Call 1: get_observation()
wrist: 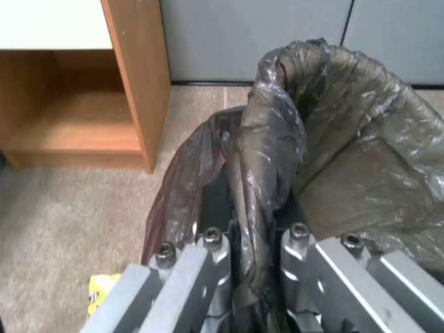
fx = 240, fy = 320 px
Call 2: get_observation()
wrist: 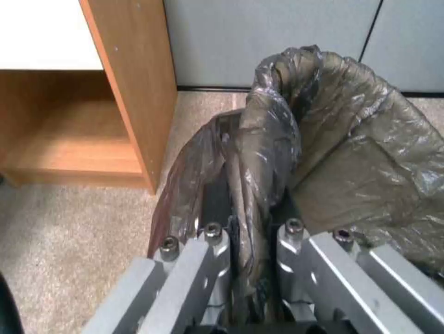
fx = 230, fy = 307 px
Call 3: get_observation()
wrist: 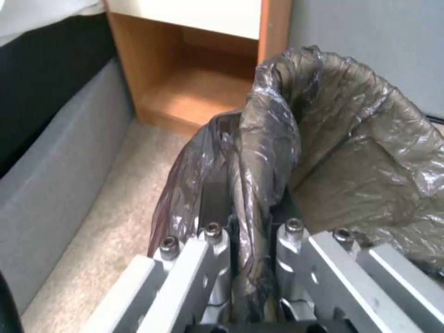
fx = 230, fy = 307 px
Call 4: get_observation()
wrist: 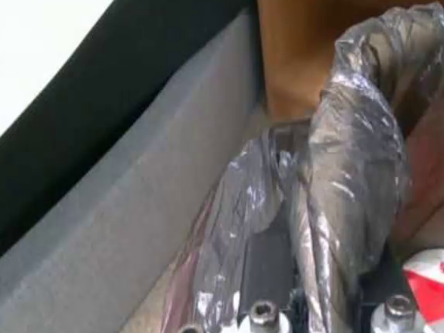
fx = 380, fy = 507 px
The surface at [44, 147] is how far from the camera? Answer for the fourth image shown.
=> 18.2 inches
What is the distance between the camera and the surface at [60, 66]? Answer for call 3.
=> 18.8 inches
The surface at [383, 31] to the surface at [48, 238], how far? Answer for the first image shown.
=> 39.3 inches
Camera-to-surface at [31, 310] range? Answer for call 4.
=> 18.8 inches
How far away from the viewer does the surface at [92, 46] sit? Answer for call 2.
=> 12.8 inches
